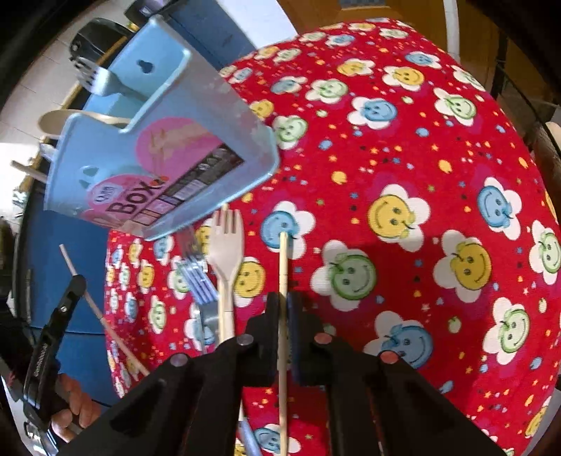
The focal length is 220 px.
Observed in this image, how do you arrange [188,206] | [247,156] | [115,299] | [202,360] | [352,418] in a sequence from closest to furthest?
[352,418] < [202,360] < [247,156] < [188,206] < [115,299]

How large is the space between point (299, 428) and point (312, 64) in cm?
33.7

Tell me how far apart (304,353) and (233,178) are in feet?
0.42

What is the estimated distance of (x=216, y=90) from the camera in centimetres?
10.1

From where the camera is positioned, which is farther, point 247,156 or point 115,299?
point 115,299

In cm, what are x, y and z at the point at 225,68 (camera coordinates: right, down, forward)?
(-9.6, -30.3, 27.0)

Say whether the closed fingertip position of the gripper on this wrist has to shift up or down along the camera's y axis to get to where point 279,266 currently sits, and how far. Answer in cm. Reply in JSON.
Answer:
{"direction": "up", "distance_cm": 2.2}

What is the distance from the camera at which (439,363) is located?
0.08m

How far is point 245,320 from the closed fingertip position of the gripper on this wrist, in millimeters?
34

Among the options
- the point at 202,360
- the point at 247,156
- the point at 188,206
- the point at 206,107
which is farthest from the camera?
the point at 188,206

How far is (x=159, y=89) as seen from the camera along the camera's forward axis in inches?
2.84

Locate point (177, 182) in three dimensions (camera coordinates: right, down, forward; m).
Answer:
(-0.074, -0.044, 0.137)

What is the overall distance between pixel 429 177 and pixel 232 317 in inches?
6.42

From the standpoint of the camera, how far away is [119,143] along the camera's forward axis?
0.286ft

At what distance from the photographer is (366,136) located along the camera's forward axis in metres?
0.13

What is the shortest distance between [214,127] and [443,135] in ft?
0.50

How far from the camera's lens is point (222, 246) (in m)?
0.16

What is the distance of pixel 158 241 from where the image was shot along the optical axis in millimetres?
217

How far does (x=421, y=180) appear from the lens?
10.9 centimetres

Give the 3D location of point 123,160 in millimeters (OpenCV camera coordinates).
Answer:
(-98, -52, 99)

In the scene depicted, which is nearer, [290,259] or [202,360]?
[202,360]

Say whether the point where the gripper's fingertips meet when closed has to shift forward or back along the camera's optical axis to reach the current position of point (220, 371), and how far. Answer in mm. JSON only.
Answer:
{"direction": "back", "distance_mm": 70}

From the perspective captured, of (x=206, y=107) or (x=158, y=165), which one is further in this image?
(x=158, y=165)

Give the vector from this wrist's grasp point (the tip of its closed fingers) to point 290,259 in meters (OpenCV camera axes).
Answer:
(0.005, -0.026, 0.009)

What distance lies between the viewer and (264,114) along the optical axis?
0.18m

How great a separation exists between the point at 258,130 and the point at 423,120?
0.416 feet

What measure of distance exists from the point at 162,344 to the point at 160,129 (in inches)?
7.82
